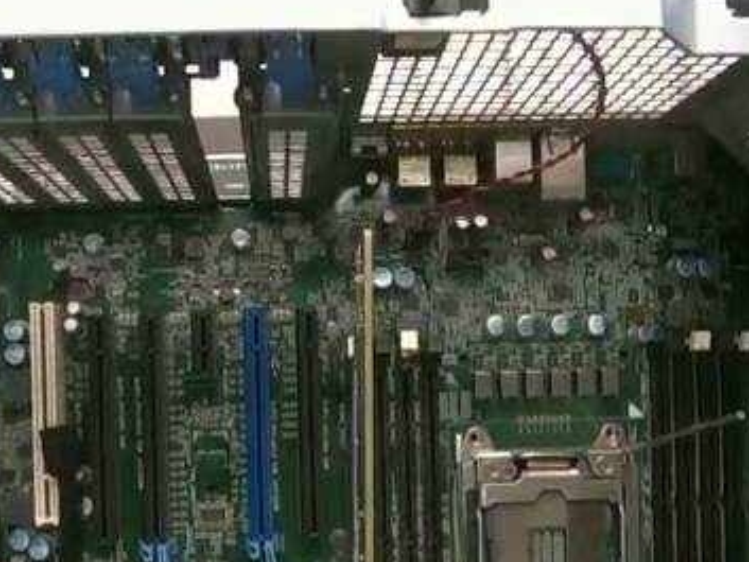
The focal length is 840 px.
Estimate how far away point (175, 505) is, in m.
0.333
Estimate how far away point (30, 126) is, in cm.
23.0
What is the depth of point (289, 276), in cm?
33.6
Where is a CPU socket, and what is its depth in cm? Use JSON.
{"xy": [546, 518], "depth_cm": 33.6}
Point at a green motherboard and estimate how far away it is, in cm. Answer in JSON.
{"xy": [552, 323], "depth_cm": 33.1}
